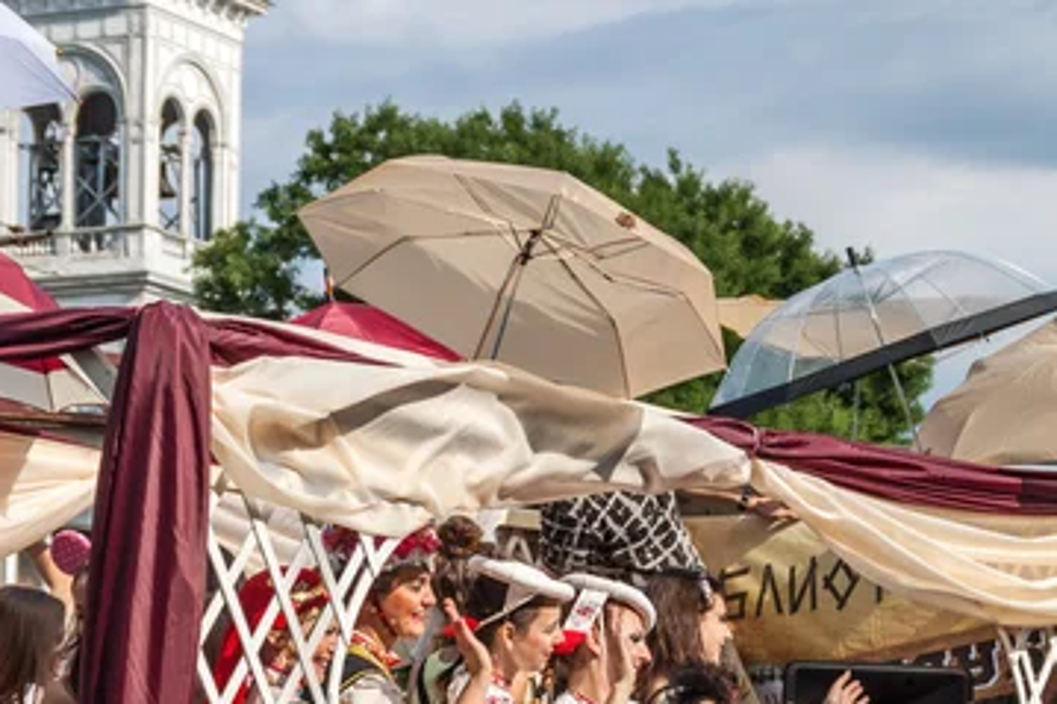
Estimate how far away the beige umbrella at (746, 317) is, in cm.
1350.8
